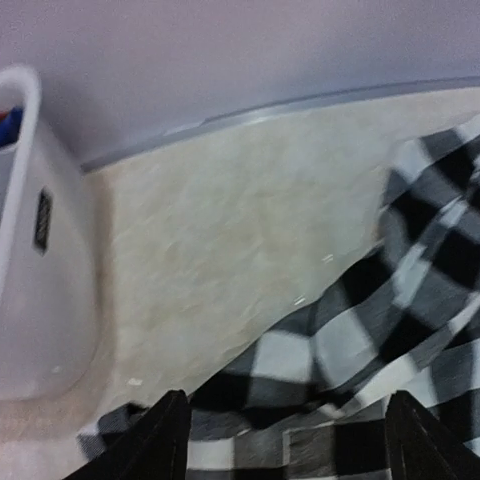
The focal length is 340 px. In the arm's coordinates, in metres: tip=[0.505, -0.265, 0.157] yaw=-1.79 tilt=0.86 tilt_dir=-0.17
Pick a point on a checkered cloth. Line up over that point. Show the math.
Checkered cloth: pixel (476, 305)
Spot straight below the gripper: (299, 393)
Gap right in the picture ≈ 0.128 m
Gap up in the picture ≈ 0.051 m
Picture right, in the arm's axes = (cos(yaw), sin(yaw)) = (cos(-1.79), sin(-1.79)) = (-0.217, -0.976)
Picture up, in the arm's axes = (-sin(yaw), cos(yaw)) = (0.976, -0.217)
Move = gap right · picture right + gap up · picture up = 0.128 · (-0.217, -0.976) + 0.051 · (0.976, -0.217) = (0.022, -0.136) m
Target = tip + move = (0.505, -0.265) + (0.022, -0.136) = (0.527, -0.401) m
Length of the move = √(0.022² + (-0.136)²) = 0.138 m
Lined up already (within 0.02 m)? 0.138 ≥ 0.02, so no
